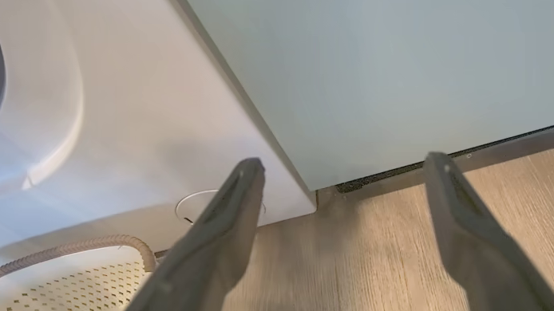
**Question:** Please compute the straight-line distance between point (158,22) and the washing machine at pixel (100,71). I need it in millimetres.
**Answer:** It's about 74 mm.

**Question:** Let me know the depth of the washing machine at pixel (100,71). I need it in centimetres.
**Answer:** About 34.6 cm.

